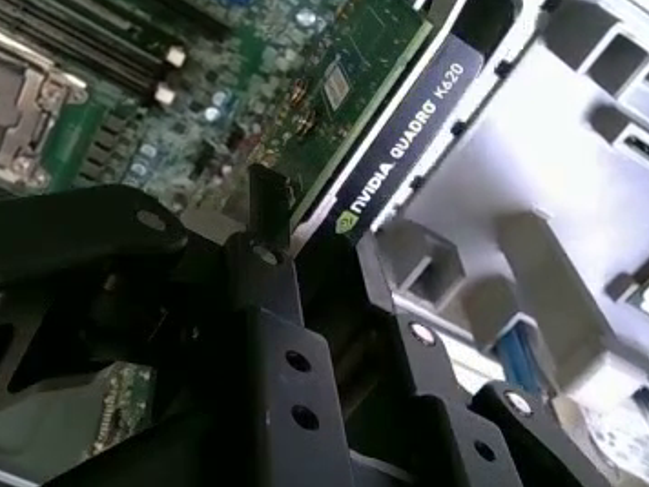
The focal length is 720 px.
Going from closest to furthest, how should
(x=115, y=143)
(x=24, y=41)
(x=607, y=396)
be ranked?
(x=607, y=396) < (x=24, y=41) < (x=115, y=143)

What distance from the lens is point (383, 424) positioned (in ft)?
0.350

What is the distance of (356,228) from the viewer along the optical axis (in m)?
0.134

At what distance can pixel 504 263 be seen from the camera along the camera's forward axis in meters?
0.453

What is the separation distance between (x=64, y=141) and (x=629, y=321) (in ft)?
1.204

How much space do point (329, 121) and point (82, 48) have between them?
258 millimetres

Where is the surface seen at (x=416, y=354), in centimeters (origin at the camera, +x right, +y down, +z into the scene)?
(1.4, 1.7, 11.4)

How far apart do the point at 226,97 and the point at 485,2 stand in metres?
0.262

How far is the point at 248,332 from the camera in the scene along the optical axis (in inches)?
3.56

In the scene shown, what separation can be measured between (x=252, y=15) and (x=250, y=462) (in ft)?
1.025

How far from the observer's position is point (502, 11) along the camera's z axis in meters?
0.124

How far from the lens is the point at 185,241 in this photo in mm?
107

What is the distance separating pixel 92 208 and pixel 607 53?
33.4 cm

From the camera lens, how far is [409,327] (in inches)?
4.81

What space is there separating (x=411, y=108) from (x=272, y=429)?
70 millimetres

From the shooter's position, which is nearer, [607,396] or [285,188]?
[285,188]

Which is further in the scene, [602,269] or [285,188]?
[602,269]

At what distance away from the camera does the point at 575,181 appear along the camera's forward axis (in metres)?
0.427

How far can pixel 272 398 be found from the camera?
0.080m

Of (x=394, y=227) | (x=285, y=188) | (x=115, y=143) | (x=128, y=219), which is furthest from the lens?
(x=394, y=227)

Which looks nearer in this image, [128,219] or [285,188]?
[128,219]

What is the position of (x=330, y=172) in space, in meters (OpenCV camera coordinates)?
(0.001, -0.013, 0.128)

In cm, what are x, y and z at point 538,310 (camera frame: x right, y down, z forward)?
(11.1, 3.5, 38.2)
